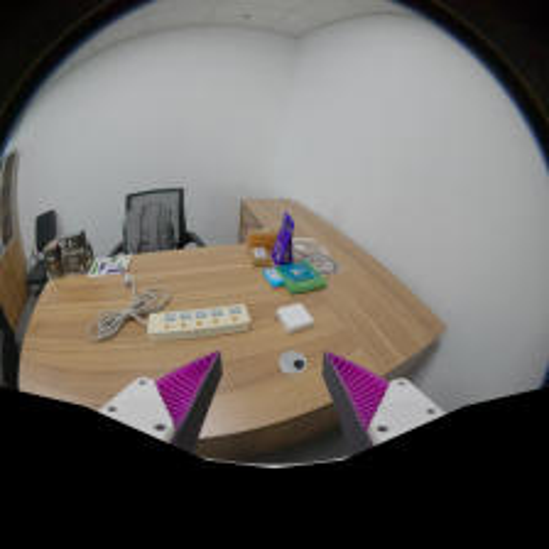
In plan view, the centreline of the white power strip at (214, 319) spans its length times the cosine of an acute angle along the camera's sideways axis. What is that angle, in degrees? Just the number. 18
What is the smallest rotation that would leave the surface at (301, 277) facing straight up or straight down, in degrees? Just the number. 4
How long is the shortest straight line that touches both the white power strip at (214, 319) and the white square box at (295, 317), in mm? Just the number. 84
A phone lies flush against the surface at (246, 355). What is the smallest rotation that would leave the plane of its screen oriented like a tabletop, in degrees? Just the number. 0
